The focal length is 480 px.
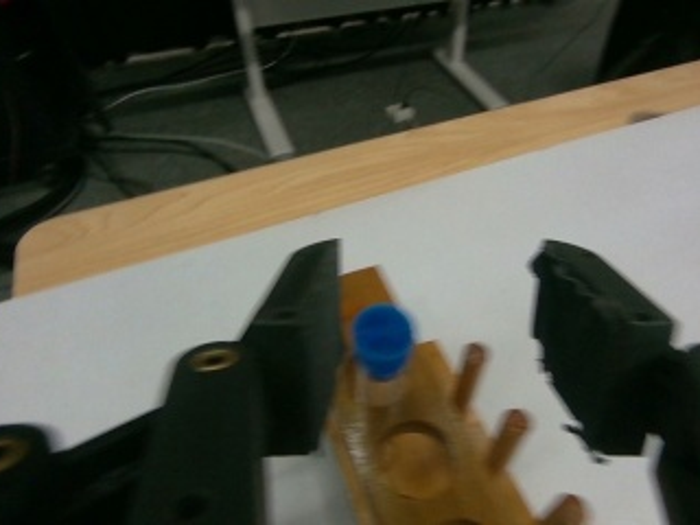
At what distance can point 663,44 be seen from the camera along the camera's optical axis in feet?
4.211

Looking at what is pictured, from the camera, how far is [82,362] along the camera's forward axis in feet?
0.883

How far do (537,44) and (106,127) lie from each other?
1647 mm

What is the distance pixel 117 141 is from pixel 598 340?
1.716 m

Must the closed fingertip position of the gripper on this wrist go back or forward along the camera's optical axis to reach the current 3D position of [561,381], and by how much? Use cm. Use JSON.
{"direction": "back", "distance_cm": 2.5}

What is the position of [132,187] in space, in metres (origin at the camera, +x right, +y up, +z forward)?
(-0.609, 0.213, 1.403)

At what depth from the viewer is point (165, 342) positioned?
274mm

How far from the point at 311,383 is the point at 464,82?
177.5 cm

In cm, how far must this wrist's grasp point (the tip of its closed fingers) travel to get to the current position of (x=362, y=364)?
3.0

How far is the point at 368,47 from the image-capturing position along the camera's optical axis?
1939 mm

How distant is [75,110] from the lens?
1.399 m

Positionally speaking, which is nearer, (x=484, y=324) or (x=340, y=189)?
(x=484, y=324)

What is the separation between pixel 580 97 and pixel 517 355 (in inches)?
13.79

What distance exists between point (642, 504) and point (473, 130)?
338mm

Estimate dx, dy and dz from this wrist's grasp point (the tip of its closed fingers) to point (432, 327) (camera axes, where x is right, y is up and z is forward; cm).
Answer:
(2.7, -2.9, 15.8)

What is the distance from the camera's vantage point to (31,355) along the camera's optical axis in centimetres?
27.5

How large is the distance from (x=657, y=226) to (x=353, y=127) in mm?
1307

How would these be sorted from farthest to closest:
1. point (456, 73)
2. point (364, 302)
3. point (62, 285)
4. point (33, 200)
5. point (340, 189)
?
point (456, 73), point (33, 200), point (340, 189), point (62, 285), point (364, 302)

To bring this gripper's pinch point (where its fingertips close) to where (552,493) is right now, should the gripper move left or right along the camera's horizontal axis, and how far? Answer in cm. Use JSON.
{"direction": "right", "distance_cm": 7.0}

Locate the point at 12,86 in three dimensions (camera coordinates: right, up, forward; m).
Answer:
(-0.759, 0.399, 1.148)

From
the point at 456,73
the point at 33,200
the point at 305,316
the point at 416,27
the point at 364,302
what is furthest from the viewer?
the point at 416,27

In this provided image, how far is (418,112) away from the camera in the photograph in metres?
1.584

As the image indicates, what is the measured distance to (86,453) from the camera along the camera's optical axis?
0.064 m

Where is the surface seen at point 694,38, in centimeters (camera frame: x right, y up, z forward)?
(97.2, 63.5, 124.4)

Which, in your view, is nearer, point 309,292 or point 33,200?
point 309,292

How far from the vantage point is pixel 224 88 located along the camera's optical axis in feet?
5.767

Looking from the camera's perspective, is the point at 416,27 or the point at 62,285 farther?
the point at 416,27
